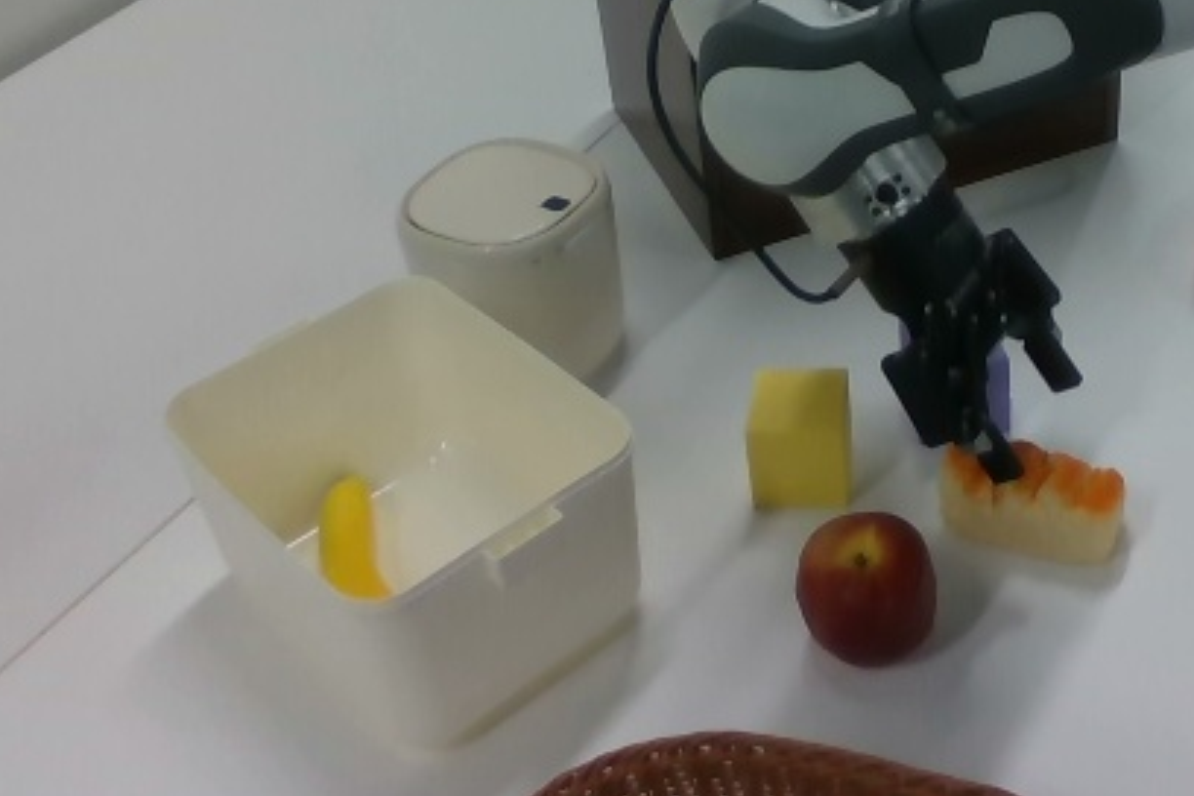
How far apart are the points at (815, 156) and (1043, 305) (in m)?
0.29
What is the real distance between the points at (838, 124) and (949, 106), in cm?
5.9
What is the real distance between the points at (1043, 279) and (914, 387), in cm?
13.8
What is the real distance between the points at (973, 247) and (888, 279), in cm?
5.2
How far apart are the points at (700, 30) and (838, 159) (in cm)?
15.7
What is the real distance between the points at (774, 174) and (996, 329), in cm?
23.4
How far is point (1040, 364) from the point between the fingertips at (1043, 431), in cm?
4.9
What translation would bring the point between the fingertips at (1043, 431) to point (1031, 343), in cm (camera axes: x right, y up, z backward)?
-0.3, 4.9, -3.0
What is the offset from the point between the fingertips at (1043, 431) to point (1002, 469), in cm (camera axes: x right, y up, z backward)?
-3.0, -1.4, 4.8
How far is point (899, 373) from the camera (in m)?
0.99
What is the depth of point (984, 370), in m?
1.01
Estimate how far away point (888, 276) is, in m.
1.00
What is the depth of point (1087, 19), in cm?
74.9
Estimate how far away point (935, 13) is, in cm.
78.5
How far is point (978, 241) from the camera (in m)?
1.01
